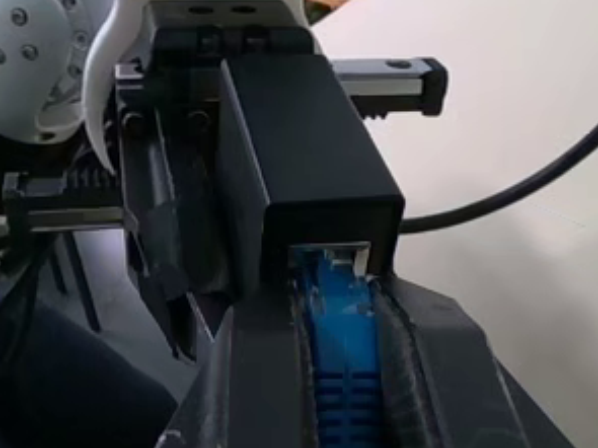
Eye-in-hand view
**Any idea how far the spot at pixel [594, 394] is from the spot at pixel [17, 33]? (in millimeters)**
About 213 mm, straight-line.

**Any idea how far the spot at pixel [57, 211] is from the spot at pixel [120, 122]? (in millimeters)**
About 32 mm, straight-line.

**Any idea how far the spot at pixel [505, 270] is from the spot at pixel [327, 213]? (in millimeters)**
About 230 mm, straight-line.

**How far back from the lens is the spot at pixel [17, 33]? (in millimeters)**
It's roughly 248 mm from the lens.

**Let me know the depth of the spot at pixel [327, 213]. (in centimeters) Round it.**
Depth: 10 cm.

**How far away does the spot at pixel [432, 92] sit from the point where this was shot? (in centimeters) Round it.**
Roughly 20 cm from the viewpoint.

